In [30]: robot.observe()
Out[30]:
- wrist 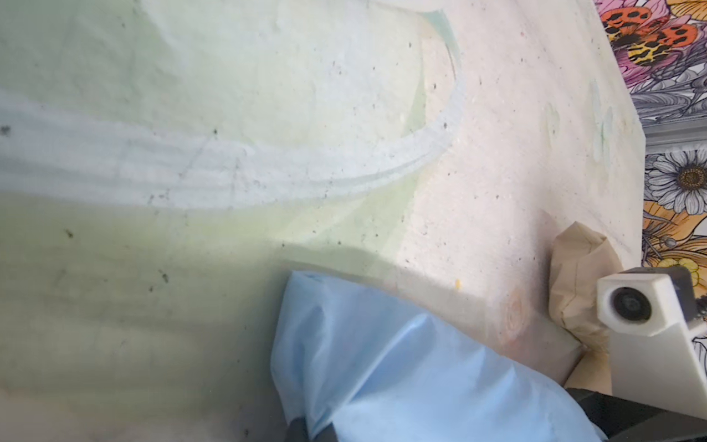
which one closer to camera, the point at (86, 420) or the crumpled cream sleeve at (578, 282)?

Checking the point at (86, 420) against the crumpled cream sleeve at (578, 282), the one with less depth is the point at (86, 420).

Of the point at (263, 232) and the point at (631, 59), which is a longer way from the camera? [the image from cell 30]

Between the point at (263, 232) and the point at (631, 59), the more distant from the lens is the point at (631, 59).

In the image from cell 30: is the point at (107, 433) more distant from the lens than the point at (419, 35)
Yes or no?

No.

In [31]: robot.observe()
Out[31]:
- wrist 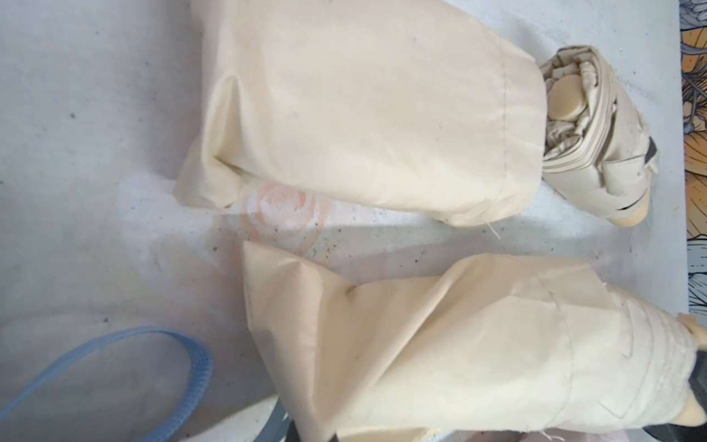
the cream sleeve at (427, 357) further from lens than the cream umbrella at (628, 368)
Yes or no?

No.

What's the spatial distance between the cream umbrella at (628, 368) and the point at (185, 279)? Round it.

The 3D distance between the cream umbrella at (628, 368) and the point at (185, 279) comes to 18 centimetres.

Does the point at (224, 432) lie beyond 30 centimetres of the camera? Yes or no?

No.

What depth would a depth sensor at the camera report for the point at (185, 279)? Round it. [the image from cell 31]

Measured from the camera, the point at (185, 279) is 10 centimetres away.

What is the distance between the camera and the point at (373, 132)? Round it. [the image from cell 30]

By my estimate, the point at (373, 132) is 15 centimetres from the camera.

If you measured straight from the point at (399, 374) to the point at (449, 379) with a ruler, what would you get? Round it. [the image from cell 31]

The distance separating the point at (399, 374) and the point at (449, 379) is roughly 2 centimetres.

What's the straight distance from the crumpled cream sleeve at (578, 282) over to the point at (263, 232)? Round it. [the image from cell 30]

The actual distance between the crumpled cream sleeve at (578, 282) and the point at (263, 232) is close to 25 centimetres.

